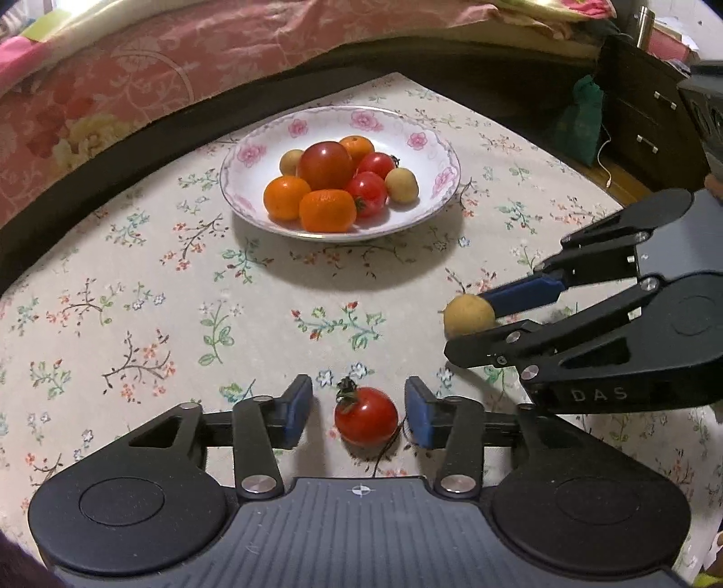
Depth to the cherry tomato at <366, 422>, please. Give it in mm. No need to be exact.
Close to 140 mm.
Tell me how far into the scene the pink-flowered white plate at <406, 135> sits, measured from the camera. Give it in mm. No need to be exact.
271 mm, roughly.
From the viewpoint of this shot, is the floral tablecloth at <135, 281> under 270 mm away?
yes
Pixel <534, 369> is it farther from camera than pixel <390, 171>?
no
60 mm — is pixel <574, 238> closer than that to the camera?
no
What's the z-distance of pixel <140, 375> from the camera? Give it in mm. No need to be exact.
I'd estimate 170 mm.
